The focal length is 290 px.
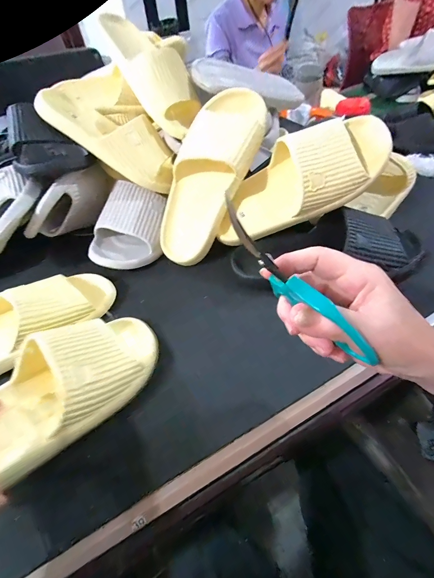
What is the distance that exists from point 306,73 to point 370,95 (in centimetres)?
77.1

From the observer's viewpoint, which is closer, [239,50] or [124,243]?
[124,243]

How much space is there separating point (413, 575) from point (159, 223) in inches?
20.99

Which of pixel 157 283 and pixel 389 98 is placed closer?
pixel 157 283

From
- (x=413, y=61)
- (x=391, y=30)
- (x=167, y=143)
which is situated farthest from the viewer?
(x=391, y=30)

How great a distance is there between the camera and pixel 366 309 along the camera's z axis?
0.201 meters

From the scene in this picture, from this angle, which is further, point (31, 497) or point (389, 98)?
point (389, 98)

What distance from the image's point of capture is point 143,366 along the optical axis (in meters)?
0.325

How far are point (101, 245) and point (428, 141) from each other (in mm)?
1045

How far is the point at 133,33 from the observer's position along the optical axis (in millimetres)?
483

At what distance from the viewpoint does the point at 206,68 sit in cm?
48.0

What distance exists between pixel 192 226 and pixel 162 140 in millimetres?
158

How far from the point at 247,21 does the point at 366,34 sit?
119.5 cm

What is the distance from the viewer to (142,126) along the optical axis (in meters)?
0.453

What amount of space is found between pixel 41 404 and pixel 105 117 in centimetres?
45.0

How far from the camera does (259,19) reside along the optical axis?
112.8cm

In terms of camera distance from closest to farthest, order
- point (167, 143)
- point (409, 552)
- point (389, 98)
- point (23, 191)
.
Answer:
1. point (409, 552)
2. point (23, 191)
3. point (167, 143)
4. point (389, 98)

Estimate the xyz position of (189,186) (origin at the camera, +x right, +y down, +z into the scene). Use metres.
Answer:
(-0.042, -0.157, 0.446)

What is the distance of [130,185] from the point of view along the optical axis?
1.530 feet

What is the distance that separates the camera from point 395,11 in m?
1.566

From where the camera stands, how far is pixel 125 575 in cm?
54.1

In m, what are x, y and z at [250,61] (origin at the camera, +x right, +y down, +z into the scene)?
(0.136, -0.940, 1.200)

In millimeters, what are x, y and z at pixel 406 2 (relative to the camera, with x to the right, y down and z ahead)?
(1010, -1533, 1553)
